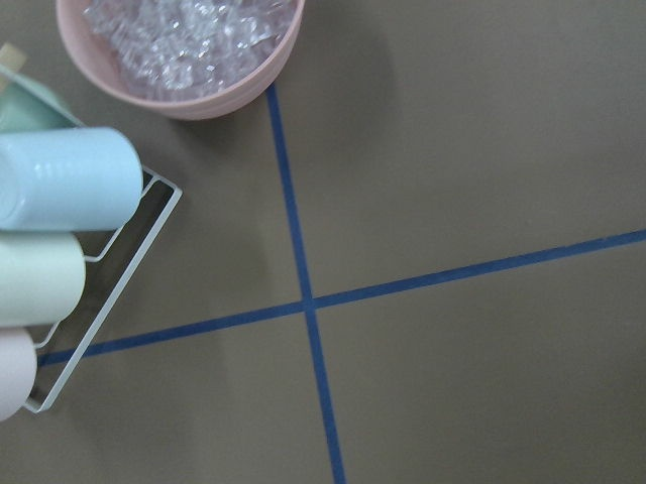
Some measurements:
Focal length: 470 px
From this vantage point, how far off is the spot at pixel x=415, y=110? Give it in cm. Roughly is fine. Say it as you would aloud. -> Forty-four centimetres.
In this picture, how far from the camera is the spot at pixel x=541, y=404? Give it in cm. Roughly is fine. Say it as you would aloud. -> Forty centimetres.
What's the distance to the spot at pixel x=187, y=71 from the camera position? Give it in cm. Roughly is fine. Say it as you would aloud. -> Thirty-nine centimetres.
